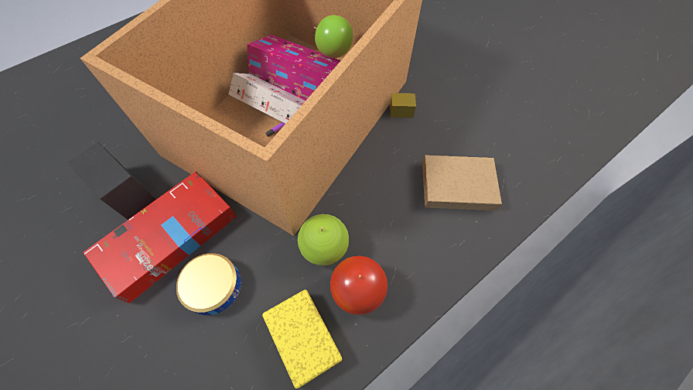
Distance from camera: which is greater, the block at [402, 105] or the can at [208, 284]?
The block.

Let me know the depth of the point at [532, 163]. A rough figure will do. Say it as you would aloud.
Sixty-four centimetres.

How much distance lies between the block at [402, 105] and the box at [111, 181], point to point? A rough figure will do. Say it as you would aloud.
Fifty centimetres.

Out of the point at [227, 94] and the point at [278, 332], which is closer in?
The point at [278, 332].

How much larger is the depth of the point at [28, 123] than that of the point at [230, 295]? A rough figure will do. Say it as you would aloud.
Eighteen centimetres.

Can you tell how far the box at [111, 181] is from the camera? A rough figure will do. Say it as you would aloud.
Fifty-three centimetres.

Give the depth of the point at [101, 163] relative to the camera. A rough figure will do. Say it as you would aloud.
Fifty-four centimetres.

